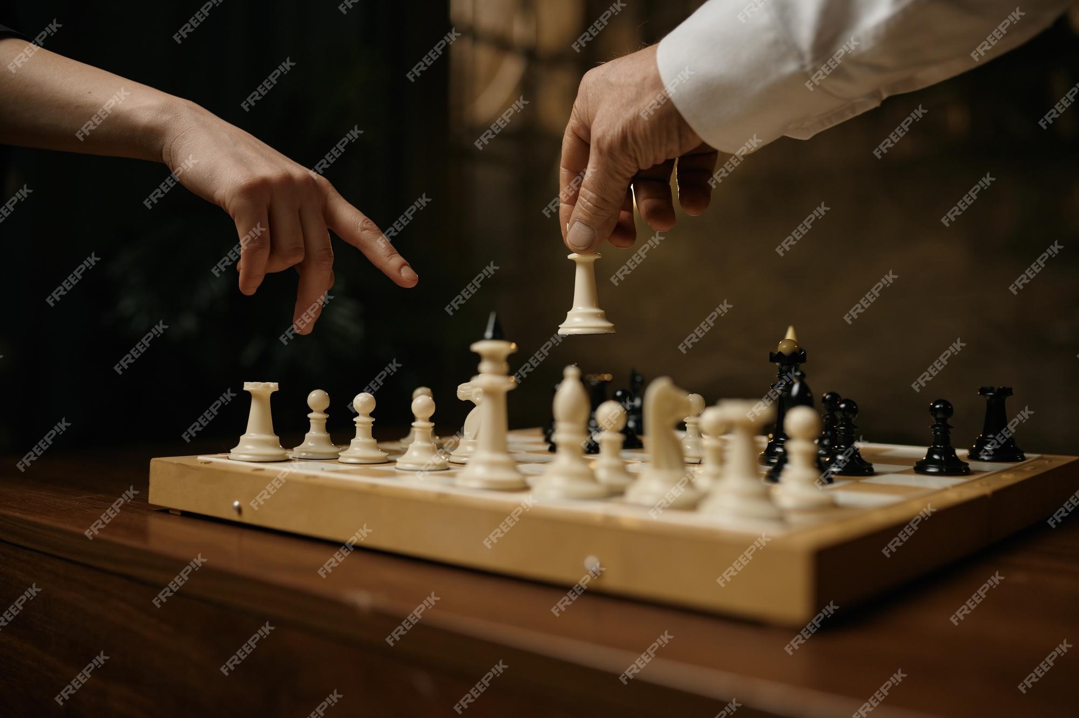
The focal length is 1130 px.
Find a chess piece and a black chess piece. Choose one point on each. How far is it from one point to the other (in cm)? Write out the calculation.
Chess piece: at (492, 415), depth ≈ 63.8 cm
Black chess piece: at (782, 392), depth ≈ 74.0 cm
Difference in the image plane ≈ 18.6 cm
Depth difference = 74.0 - 63.8 = 10.2 cm
Total distance = √(difference in the image plane² + depth difference²) = √(18.6² + 10.2²) = 21.2 cm
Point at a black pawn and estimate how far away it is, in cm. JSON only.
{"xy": [942, 445], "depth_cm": 72.2}
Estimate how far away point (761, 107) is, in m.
0.72
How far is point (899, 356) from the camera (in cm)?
108.0
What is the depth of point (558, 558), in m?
0.55
